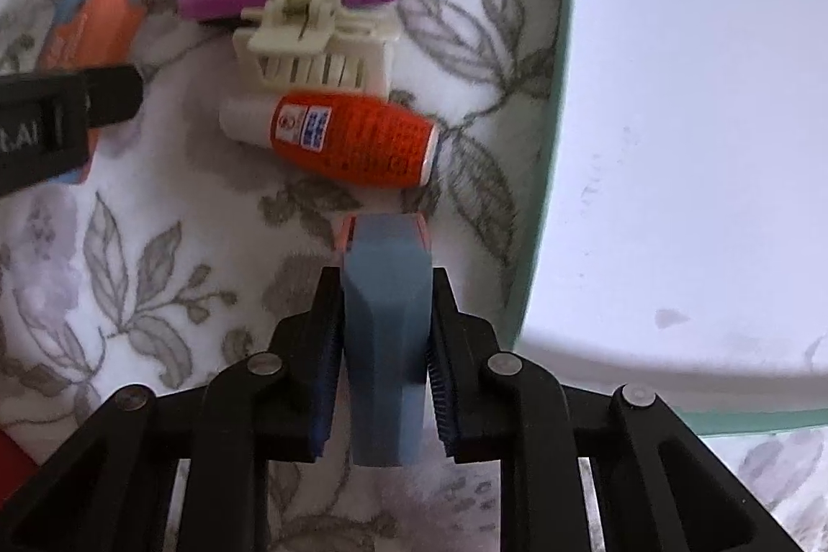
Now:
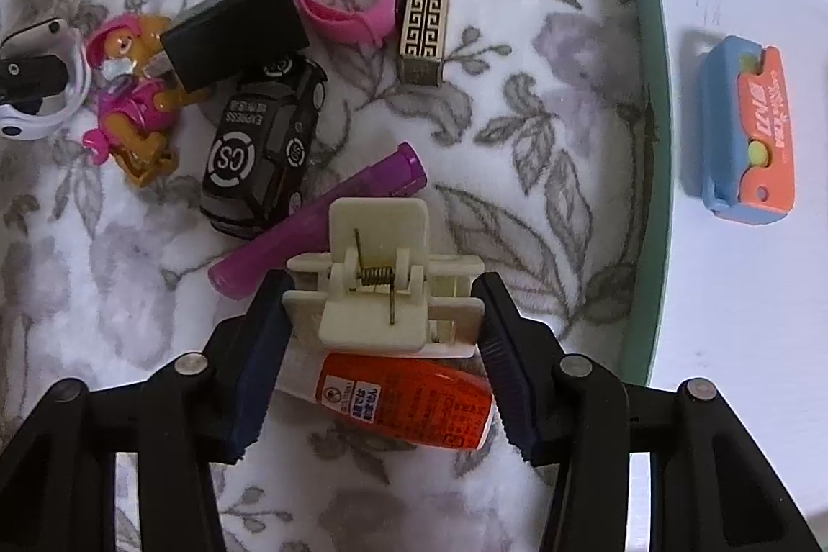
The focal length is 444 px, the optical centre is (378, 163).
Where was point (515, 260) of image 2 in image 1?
[454, 37]
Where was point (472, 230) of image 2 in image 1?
[417, 13]
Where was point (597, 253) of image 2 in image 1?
[529, 39]
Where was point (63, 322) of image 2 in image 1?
hidden
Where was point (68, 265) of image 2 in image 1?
hidden
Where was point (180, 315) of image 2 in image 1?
[151, 104]
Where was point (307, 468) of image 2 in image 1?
[256, 234]
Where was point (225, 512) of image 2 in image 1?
[171, 300]
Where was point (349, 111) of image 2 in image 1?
out of view
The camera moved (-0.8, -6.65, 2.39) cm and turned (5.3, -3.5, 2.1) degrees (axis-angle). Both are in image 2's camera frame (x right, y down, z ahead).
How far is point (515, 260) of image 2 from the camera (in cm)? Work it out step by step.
Match in image 1: (454, 37)
Lens distortion: small
Without the rotation = (454, 37) rotated by (-5.3, 3.5, -2.1) degrees = (476, 76)
Disparity in y = 76 - 260 = -184 px
Pixels from centre = 76 - 163 = -87 px
Depth = (focal length * move down - pixels from centre * move ahead) / disparity = (444 * (-6.65) - (-87) * 2.39) / (-184) = (-2952.6 - (-207.93)) / (-184) = -2744.67 / (-184) = 14.9 cm
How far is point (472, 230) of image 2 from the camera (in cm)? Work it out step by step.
Match in image 1: (417, 13)
Lens distortion: small
Without the rotation = (417, 13) rotated by (-5.3, 3.5, -2.1) degrees = (438, 55)
Disparity in y = 55 - 230 = -175 px
Pixels from centre = 55 - 163 = -108 px
Depth = (focal length * move down - pixels from centre * move ahead) / disparity = (444 * (-6.65) - (-108) * 2.39) / (-175) = (-2952.6 - (-258.12)) / (-175) = -2694.48 / (-175) = 15.4 cm
